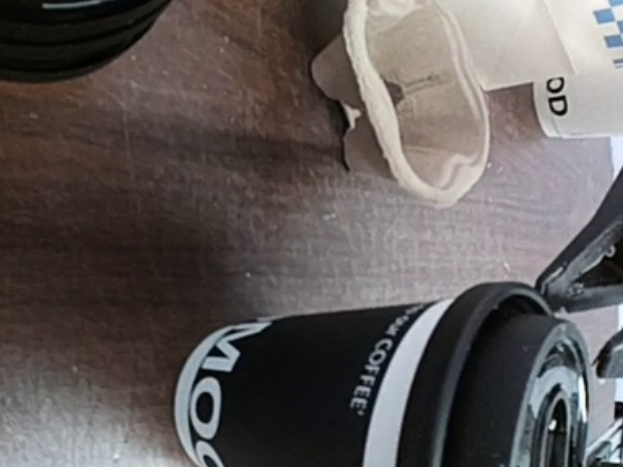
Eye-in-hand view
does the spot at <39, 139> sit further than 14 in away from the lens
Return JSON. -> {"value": false}
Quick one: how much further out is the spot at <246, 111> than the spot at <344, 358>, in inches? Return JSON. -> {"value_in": 3.4}
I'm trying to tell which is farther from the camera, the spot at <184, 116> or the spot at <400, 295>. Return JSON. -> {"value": "spot at <400, 295>"}
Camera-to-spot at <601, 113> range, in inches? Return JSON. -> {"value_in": 17.0}
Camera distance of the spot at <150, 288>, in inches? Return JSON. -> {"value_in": 7.1}
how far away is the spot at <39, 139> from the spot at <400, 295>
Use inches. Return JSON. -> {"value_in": 7.8}
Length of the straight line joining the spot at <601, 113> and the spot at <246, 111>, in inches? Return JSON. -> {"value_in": 14.1}
